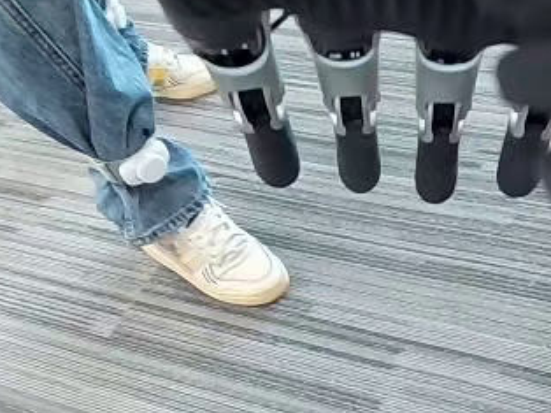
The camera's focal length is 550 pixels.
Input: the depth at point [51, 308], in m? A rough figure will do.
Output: 0.75
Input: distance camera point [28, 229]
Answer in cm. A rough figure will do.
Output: 87
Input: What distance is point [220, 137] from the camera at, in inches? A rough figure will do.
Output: 36
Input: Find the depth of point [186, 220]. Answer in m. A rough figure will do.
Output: 0.65
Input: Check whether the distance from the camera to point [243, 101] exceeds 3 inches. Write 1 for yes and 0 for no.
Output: 1
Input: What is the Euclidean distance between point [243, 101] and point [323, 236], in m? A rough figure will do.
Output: 0.58
